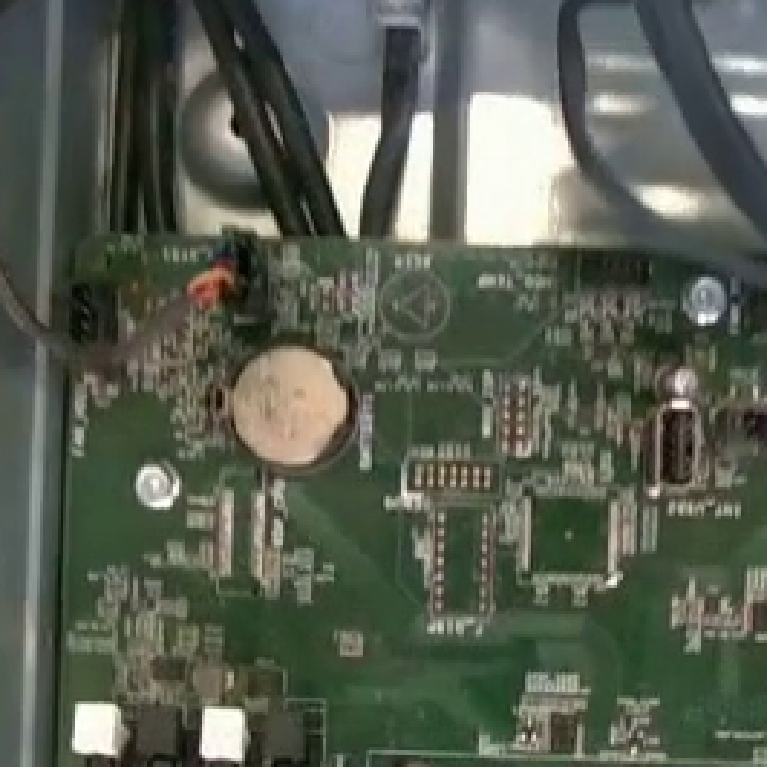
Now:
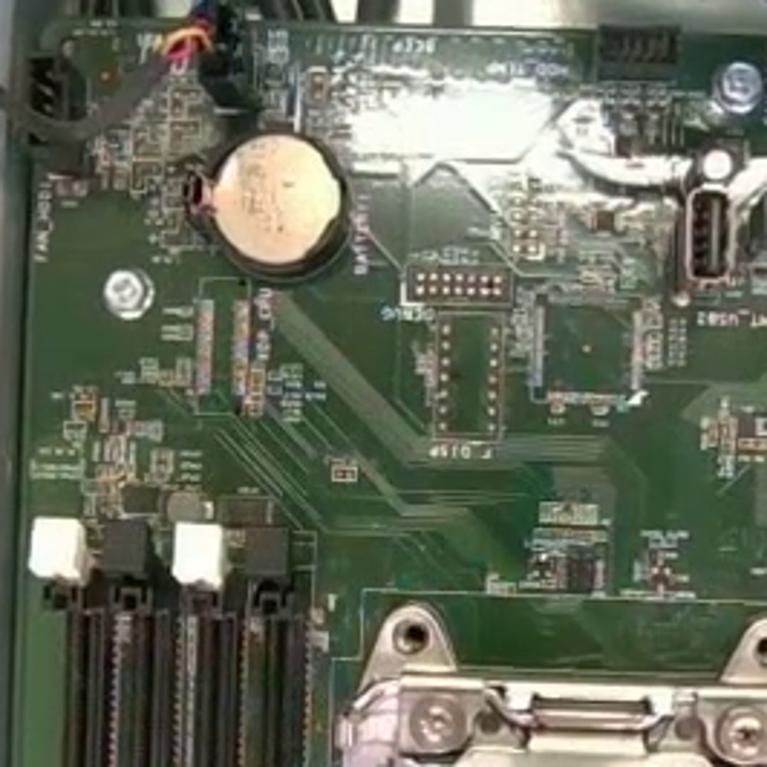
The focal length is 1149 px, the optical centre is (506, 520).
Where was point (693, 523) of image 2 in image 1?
[663, 691]
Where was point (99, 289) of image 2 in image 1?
[130, 482]
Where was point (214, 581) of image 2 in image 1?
[236, 757]
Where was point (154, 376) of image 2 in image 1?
[179, 559]
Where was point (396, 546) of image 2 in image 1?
[398, 712]
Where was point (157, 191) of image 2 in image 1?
[182, 392]
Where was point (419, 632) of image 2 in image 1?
out of view
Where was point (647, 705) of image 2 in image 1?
out of view
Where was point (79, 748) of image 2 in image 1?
out of view
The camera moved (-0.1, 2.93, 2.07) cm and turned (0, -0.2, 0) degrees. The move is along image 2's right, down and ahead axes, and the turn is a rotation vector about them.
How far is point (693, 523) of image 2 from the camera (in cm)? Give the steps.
In image 1: (663, 691)
Lens distortion: small
Corrected for the turn = (663, 691) rotated by (0, 0.2, 0) degrees = (667, 691)
Parallax in y = 691 - 523 = 168 px
Pixels from centre = 691 - 520 = 171 px
Depth = (focal length × move down - pixels from centre × move ahead) / parallax = (1149 × 2.93 - 171 × 2.07) / 168 = (3366.57 - 353.97) / 168 = 3012.6 / 168 = 17.9 cm
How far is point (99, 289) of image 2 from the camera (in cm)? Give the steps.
In image 1: (130, 482)
Lens distortion: small
Corrected for the turn = (130, 482) rotated by (0, 0.2, 0) degrees = (134, 482)
Parallax in y = 482 - 289 = 193 px
Pixels from centre = 482 - 520 = -38 px
Depth = (focal length × move down - pixels from centre × move ahead) / parallax = (1149 × 2.93 - (-38) × 2.07) / 193 = (3366.57 - (-78.66)) / 193 = 3445.23 / 193 = 17.9 cm
